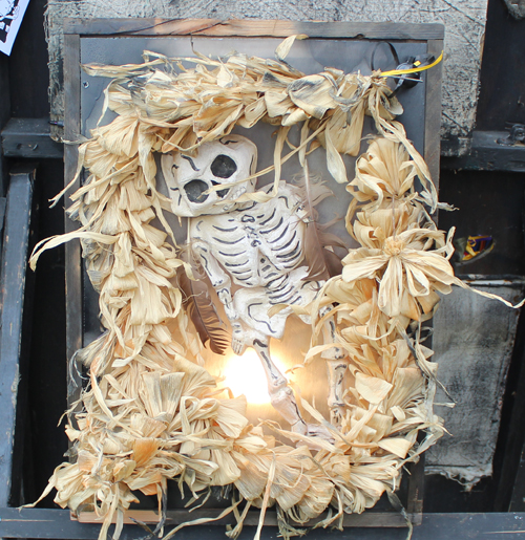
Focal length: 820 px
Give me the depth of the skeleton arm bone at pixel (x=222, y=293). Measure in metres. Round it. 1.04
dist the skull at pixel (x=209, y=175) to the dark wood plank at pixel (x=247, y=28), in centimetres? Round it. 19
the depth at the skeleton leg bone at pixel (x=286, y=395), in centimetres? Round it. 106
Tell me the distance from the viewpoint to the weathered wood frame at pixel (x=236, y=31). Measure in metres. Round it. 1.00
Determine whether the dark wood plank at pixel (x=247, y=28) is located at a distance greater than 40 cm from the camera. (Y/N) Y
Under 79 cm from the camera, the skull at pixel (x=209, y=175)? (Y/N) N
